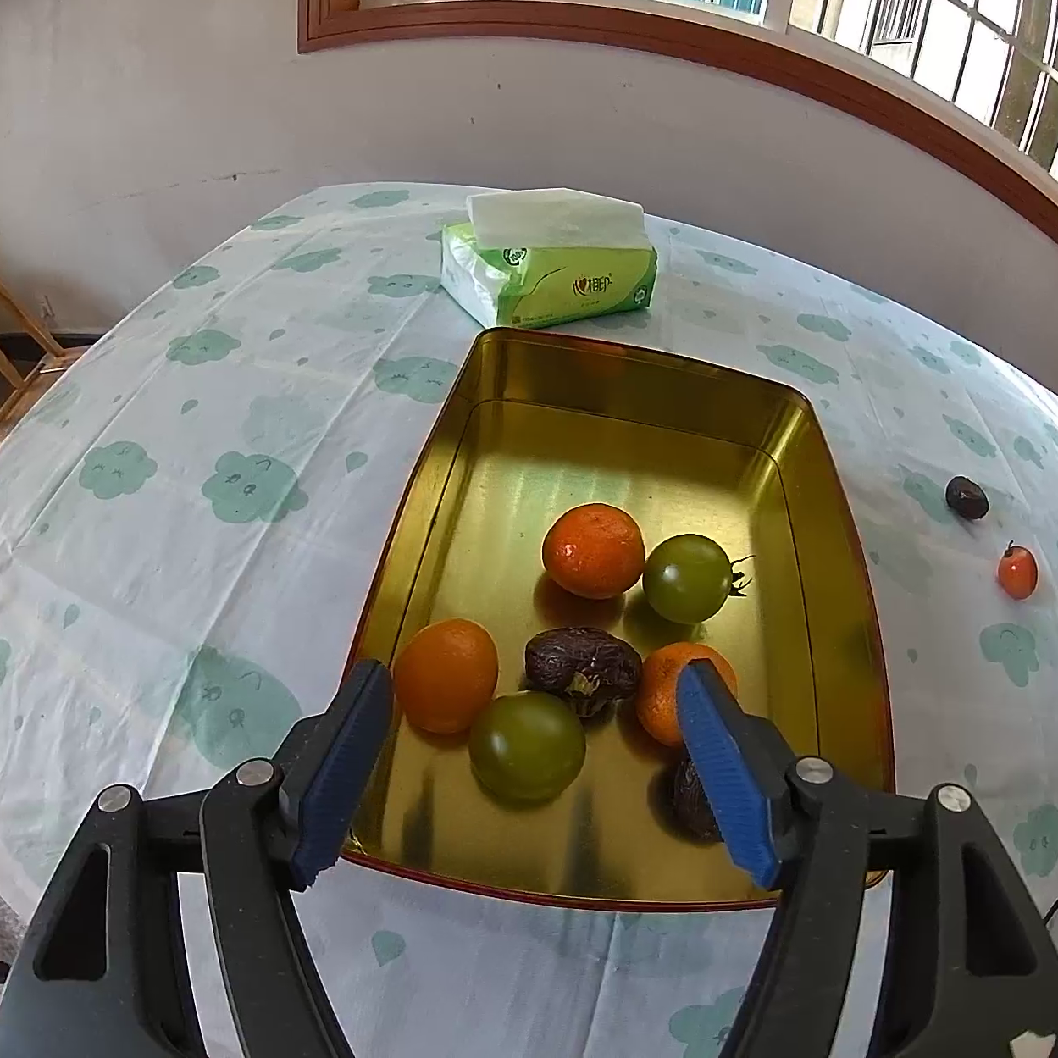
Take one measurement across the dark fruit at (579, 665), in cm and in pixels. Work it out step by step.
True span ≈ 3.9 cm
Edges: (533, 637), (630, 696)
Span in pixels = √((630 − 533)² + (696 − 637)²) = 114 px
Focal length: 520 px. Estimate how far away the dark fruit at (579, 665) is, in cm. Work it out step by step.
Depth = focal length × true span / span in pixels = 520 × 3.9 / 114 = 17.8 cm
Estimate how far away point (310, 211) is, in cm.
48.3
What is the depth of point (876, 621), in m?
0.162
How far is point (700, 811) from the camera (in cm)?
14.8
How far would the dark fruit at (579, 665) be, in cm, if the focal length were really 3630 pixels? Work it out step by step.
Depth = focal length × true span / span in pixels = 3630 × 3.9 / 114 = 124.2 cm
